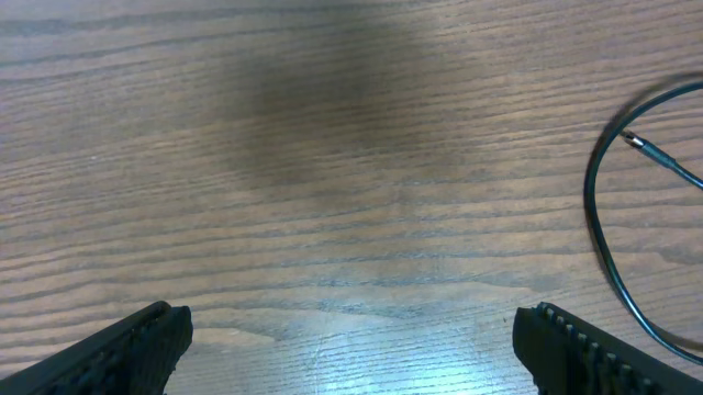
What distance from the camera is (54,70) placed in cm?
23.6

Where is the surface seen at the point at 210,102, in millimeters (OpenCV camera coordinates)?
(-94, -62, 230)

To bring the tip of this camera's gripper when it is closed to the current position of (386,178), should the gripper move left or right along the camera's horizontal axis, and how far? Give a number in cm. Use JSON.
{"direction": "right", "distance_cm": 2.1}

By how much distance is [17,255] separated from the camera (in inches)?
9.07

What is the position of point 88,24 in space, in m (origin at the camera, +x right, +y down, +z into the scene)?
(-0.179, -0.117, 0.237)

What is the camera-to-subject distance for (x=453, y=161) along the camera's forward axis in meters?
0.222

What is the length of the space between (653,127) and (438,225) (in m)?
0.146

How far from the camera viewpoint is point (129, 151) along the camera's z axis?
0.231 m

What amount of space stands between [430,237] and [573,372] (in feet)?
0.485

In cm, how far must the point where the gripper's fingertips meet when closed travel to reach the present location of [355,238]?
12.7

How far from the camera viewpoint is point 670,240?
0.705 ft

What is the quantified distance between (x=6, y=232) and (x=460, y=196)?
0.295 meters

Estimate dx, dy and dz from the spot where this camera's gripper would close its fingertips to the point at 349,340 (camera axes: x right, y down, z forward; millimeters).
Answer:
(-2, 54, 124)

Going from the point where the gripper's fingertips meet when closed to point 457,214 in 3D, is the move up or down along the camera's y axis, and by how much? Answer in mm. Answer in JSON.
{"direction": "up", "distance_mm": 24}

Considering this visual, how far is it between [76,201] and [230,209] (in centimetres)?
10.3

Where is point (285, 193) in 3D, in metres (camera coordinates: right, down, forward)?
(-0.044, -0.003, 0.225)

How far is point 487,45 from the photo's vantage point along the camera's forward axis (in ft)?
0.739

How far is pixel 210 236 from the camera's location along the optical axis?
0.226 meters

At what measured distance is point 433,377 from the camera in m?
0.216

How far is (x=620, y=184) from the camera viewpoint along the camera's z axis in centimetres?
21.8

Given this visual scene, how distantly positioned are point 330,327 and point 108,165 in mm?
178

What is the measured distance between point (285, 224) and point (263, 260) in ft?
0.087
